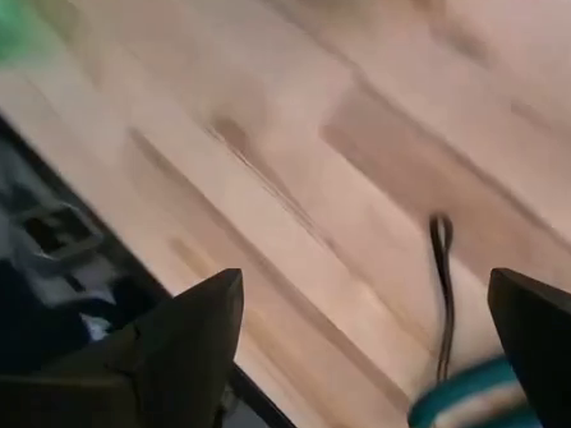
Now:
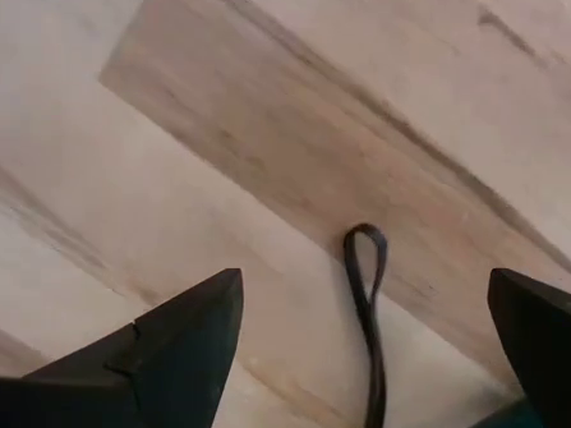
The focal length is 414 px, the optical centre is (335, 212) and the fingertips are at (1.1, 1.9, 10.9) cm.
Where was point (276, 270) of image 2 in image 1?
[394, 237]
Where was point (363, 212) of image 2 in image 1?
[441, 206]
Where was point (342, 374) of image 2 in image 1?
[430, 307]
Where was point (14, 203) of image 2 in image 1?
[278, 191]
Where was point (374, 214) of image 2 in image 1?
[450, 204]
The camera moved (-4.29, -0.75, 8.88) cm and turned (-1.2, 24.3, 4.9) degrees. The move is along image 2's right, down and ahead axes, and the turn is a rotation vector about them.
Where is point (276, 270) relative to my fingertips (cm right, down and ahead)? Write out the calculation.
Same point in image 1: (394, 237)
Lens distortion: small
With the camera's turn undone = (394, 237) rotated by (1.2, -24.3, -4.9) degrees = (217, 231)
Parallax in x = 217 - 276 = -59 px
Pixels from centre = 217 - 335 = -118 px
Depth = (focal length · move right - pixels from centre · move ahead) / parallax = (414 · (-4.29) - (-118) · 8.88) / (-59) = (-1776.06 - (-1047.84)) / (-59) = -728.22 / (-59) = 12.3 cm
Right of the camera = (x - centre x) · depth / focal length = (276 - 335) · 12.3 / 414 = -1.8 cm
Down from the camera = (y - centre y) · depth / focal length = (270 - 212) · 12.3 / 414 = 1.7 cm
Offset = (right, down, depth) - fingertips = (-1.8, 1.7, 12.3) - (1.1, 1.9, 10.9) = (-2.9, -0.2, 1.4) cm
Is that point where the fingertips would close? maybe
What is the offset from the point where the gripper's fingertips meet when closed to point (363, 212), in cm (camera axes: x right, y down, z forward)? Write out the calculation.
Same point in image 1: (441, 206)
Lens distortion: small
With the camera's turn undone = (441, 206) rotated by (1.2, -24.3, -4.9) degrees = (261, 196)
Parallax in x = 261 - 363 = -102 px
Pixels from centre = 261 - 335 = -74 px
Depth = (focal length · move right - pixels from centre · move ahead) / parallax = (414 · (-4.29) - (-74) · 8.88) / (-102) = (-1776.06 - (-657.12)) / (-102) = -1118.94 / (-102) = 11.0 cm
Right of the camera = (x - centre x) · depth / focal length = (363 - 335) · 11.0 / 414 = 0.7 cm
Down from the camera = (y - centre y) · depth / focal length = (212 - 212) · 11.0 / 414 = 0.0 cm
Offset = (right, down, depth) - fingertips = (0.7, 0.0, 11.0) - (1.1, 1.9, 10.9) = (-0.4, -1.9, 0.1) cm
Is that point where the fingertips would close? maybe
